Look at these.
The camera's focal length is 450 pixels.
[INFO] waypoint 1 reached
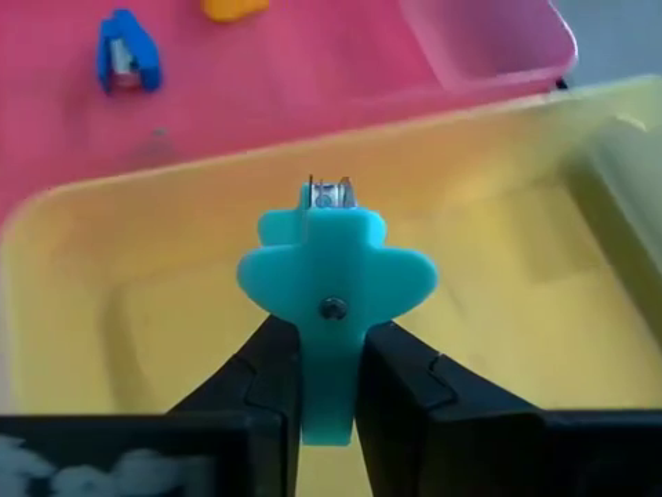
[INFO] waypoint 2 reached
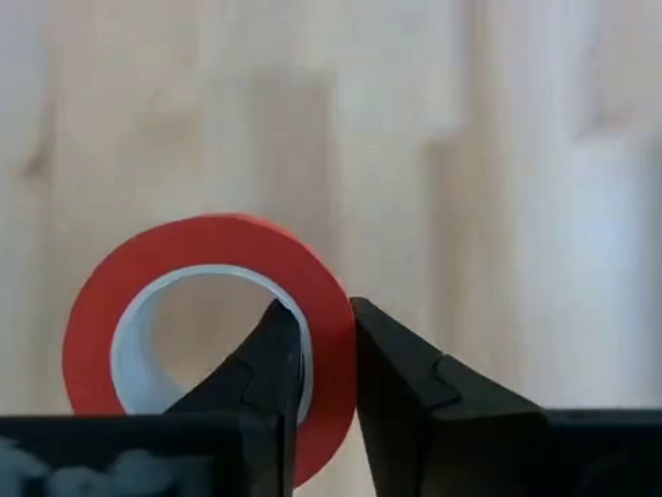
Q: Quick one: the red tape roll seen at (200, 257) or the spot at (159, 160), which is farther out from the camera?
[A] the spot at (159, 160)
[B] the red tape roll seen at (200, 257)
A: A
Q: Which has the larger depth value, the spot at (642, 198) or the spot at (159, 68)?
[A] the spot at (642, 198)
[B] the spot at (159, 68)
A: A
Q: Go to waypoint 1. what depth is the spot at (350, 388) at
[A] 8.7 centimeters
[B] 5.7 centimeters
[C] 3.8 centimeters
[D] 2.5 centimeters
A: A
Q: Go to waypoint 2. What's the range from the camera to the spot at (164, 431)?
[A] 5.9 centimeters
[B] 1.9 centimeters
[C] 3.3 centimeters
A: C
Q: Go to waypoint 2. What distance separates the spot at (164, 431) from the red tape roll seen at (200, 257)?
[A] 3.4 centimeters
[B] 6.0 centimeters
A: B
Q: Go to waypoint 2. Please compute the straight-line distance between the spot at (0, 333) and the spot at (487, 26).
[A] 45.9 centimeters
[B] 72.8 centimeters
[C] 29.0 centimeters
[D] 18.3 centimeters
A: D
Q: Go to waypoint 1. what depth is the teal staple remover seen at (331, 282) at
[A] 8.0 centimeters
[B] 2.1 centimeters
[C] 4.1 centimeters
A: A
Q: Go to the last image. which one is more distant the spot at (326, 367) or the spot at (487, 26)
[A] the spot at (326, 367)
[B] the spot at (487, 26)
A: B
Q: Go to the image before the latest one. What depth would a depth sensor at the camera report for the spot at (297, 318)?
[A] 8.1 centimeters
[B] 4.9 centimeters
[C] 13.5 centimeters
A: A
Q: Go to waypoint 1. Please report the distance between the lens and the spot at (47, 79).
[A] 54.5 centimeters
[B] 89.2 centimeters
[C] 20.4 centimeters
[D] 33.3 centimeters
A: C
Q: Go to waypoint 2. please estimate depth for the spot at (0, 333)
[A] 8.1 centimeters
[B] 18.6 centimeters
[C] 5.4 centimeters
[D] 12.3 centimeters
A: D
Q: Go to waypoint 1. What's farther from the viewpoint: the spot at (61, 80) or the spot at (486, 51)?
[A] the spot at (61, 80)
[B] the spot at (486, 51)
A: B
